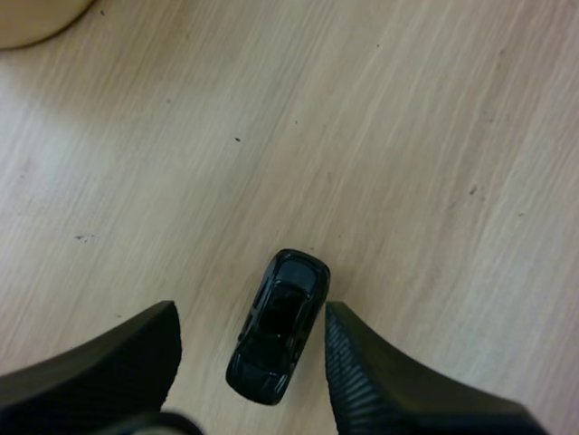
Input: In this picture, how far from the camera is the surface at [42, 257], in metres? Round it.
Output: 0.18 metres
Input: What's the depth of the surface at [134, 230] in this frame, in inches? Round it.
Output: 7 inches
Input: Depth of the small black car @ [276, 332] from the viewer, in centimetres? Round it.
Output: 15 centimetres
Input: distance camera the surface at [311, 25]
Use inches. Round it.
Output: 7 inches
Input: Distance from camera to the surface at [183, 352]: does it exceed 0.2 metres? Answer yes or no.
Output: no
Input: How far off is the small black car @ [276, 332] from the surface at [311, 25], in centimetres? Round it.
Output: 15 centimetres
